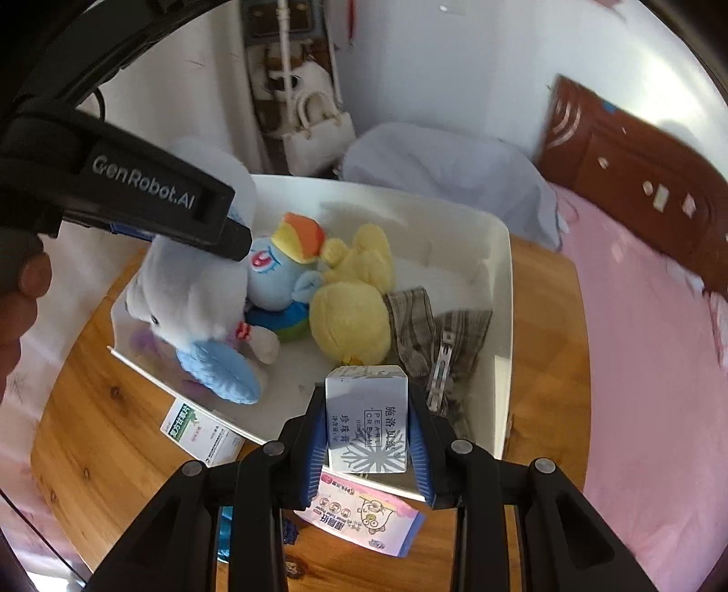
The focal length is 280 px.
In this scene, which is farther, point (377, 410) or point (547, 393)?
point (547, 393)

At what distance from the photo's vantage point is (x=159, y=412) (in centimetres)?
20.3

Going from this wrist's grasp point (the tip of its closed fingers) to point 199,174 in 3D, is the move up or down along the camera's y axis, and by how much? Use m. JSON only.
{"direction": "up", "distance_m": 0.099}

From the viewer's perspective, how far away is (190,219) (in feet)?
0.330

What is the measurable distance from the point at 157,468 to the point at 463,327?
1.012ft

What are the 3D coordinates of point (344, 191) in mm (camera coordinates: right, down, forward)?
(-23, -136, 281)

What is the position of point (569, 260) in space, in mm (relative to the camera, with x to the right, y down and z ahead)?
(309, -85, 338)

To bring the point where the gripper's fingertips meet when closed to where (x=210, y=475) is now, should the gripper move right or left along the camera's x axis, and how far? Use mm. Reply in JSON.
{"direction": "left", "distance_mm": 46}

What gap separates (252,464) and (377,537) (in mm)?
143

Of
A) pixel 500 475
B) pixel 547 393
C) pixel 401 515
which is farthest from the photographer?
pixel 547 393

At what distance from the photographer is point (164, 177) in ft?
0.271

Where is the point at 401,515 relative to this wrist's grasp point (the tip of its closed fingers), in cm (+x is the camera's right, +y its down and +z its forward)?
(2.4, 10.2, 3.1)

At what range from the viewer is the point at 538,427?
0.677ft

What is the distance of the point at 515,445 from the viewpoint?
19.9 cm

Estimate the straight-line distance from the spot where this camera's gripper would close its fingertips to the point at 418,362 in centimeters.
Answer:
10.6

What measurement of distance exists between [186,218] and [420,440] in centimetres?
12.6

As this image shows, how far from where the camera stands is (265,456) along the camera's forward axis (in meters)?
0.068

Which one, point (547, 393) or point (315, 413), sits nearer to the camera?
point (315, 413)

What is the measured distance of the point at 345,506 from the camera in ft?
0.540

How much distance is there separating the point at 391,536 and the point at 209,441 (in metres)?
0.149

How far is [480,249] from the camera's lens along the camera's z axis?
270 mm

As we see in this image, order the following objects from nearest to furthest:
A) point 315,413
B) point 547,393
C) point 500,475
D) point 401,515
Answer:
1. point 500,475
2. point 315,413
3. point 401,515
4. point 547,393

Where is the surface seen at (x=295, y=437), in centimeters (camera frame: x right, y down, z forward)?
(-2.2, 3.8, 8.0)

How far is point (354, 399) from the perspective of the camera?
9.6cm

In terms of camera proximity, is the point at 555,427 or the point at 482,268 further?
the point at 482,268

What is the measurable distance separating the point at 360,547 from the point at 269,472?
0.521 feet

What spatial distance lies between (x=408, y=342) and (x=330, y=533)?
16.6 cm
